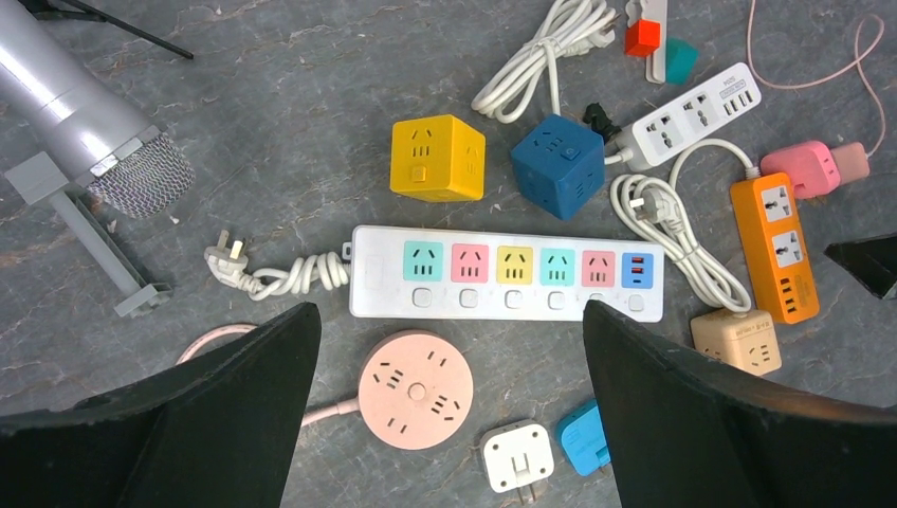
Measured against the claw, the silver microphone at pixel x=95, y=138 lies left.
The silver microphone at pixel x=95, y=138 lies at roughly 208 mm from the camera.
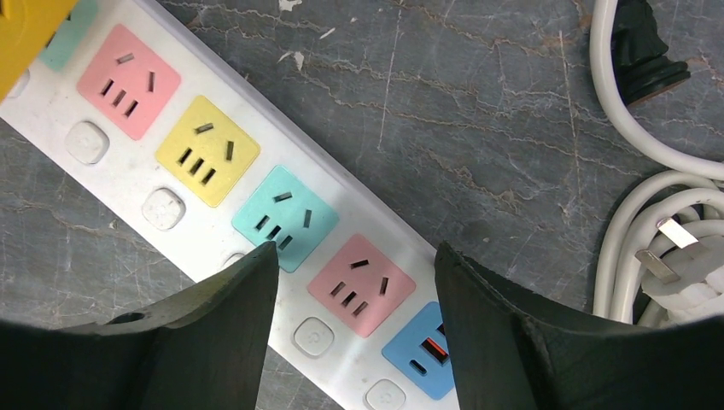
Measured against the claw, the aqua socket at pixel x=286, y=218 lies left.
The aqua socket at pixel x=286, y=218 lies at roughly 151 mm from the camera.
